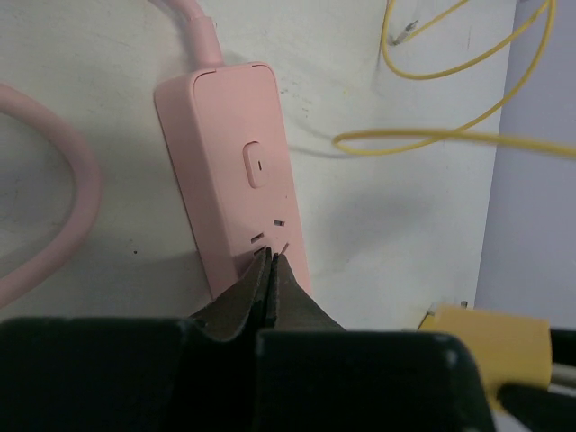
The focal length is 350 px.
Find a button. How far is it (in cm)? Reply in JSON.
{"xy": [256, 165], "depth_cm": 13.8}
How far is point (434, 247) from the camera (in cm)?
41.5
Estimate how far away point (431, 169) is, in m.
0.37
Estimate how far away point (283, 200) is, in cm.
15.6
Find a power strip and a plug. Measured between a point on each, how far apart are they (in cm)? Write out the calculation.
Power strip: at (236, 171), depth ≈ 13.3 cm
Plug: at (490, 346), depth ≈ 13.6 cm
Offset in the image plane ≈ 11.9 cm
Depth offset = 13.6 − 13.3 = 0.3 cm
Straight-line distance = √(offset in the image plane² + depth offset²) = √(11.9² + 0.3²) = 11.9 cm
